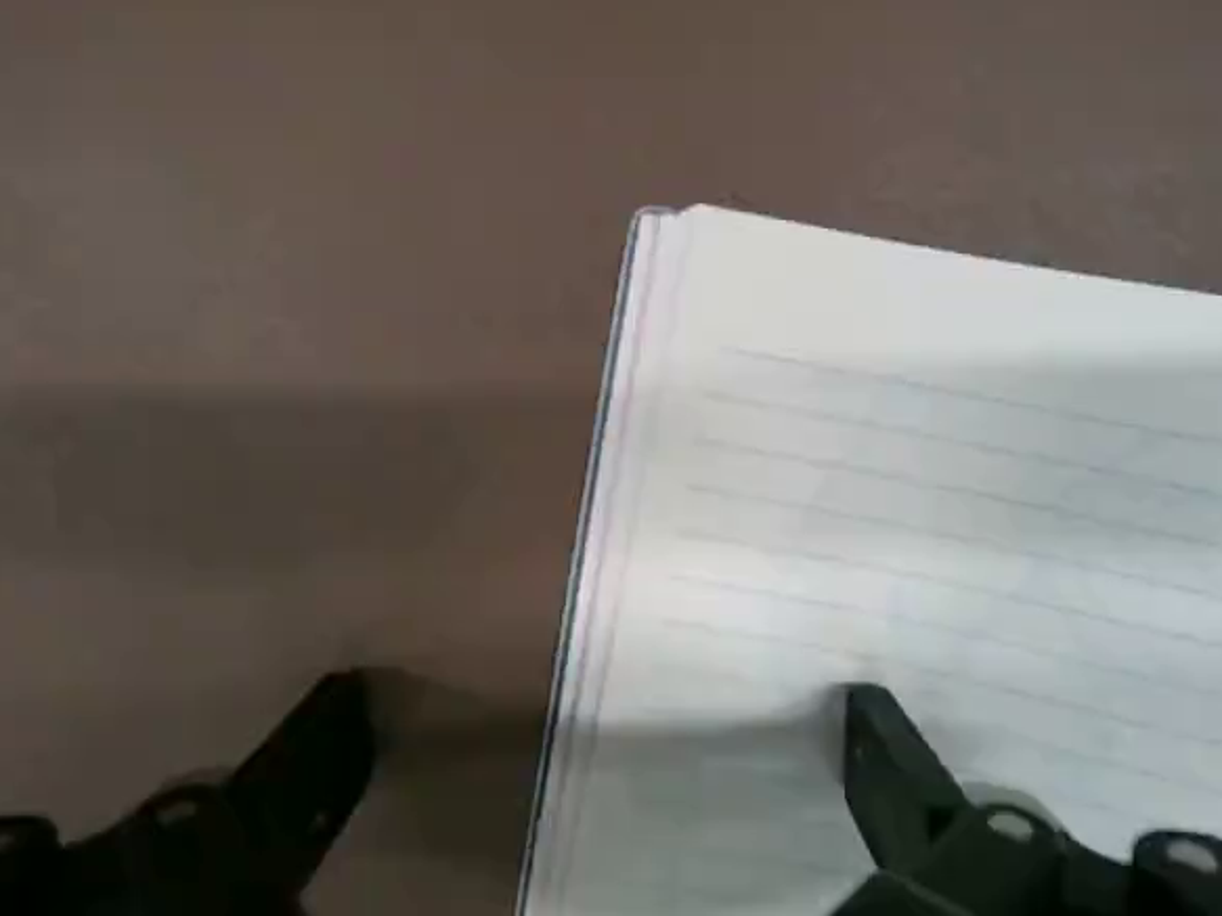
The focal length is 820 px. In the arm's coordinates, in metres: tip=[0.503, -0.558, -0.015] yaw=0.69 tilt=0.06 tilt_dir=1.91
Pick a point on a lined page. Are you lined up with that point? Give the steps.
Lined page: pixel (965, 497)
Where the gripper would land: (612, 688)
Gap right in the image ≈ 0.060 m
Gap up in the image ≈ 0.040 m
Image right, in the arm's axes = (cos(yaw), sin(yaw)) = (cos(0.69), sin(0.69)) = (0.771, 0.637)
Image up, in the arm's axes = (-sin(yaw), cos(yaw)) = (-0.637, 0.771)
Move = gap right × image right + gap up × image up = 0.060 × (0.771, 0.637) + 0.040 × (-0.637, 0.771) = (0.021, 0.069) m
New position = tip + move = (0.503, -0.558) + (0.021, 0.069) = (0.524, -0.489) m
Length of the move = √(0.021² + 0.069²) = 0.072 m
Lined up (within 0.02 m)? 0.072 ≥ 0.02, so no
